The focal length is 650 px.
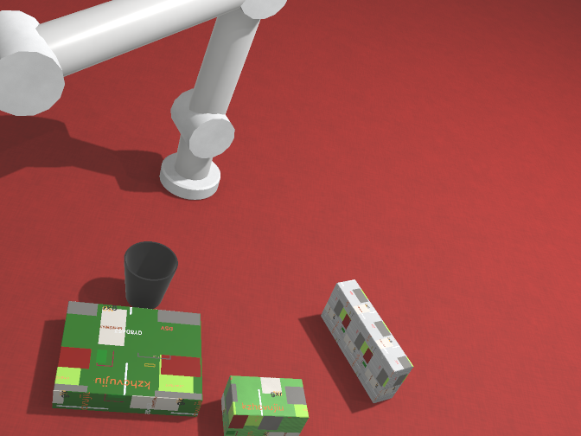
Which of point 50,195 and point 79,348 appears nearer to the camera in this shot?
point 79,348

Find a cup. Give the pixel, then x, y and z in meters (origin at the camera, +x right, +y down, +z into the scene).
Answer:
[150,267], at (-0.251, 0.089, 1.153)

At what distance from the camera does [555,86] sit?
2.405 meters

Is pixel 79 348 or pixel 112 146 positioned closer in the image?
pixel 79 348

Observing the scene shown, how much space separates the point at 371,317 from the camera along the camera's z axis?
114.0cm

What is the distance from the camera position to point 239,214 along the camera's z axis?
1390 millimetres

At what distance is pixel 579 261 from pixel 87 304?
1.180 metres

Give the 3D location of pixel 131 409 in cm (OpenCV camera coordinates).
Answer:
(-24.0, 29.1, 97.2)

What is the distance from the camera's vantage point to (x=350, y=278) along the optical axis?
1343 mm

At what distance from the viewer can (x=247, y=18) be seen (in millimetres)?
1158

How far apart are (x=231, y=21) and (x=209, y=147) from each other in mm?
264

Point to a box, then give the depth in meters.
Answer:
(264, 407), 0.977 meters

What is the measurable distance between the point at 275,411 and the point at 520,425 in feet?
1.591

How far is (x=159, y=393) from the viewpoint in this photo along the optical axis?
3.164ft

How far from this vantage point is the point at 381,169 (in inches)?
66.00

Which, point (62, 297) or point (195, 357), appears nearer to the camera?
point (195, 357)

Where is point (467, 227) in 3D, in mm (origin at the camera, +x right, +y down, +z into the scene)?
(425, 22, 1594)

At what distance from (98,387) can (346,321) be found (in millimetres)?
448

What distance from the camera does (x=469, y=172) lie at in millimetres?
1786
